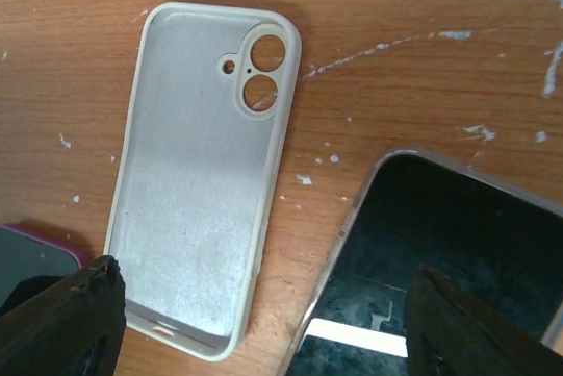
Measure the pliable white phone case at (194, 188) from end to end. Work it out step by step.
Real size ≈ 15.5 cm
Edges: (167, 343), (227, 8)
Size in pixels = √((227 - 167)² + (343 - 8)²) = 340 px
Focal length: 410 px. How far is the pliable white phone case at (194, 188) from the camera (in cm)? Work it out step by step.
Depth = focal length · real size / size in pixels = 410 · 15.5 / 340 = 18.7 cm
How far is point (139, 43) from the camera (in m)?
0.203
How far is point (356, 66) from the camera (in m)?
0.166
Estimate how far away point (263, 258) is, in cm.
18.0
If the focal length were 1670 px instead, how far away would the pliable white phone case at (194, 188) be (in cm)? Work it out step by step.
Depth = focal length · real size / size in pixels = 1670 · 15.5 / 340 = 76.1 cm
